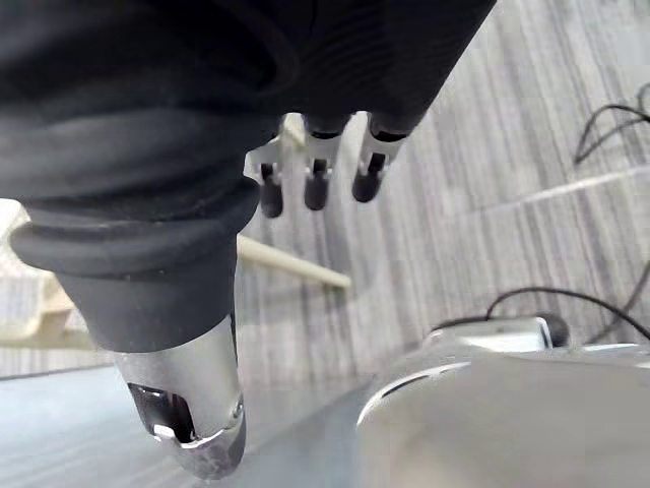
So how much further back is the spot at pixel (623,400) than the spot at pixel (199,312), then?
Approx. 53 mm.
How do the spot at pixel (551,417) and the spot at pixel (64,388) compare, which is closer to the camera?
The spot at pixel (551,417).
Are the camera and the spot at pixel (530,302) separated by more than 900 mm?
No.
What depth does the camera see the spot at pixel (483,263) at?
Approx. 546 mm.
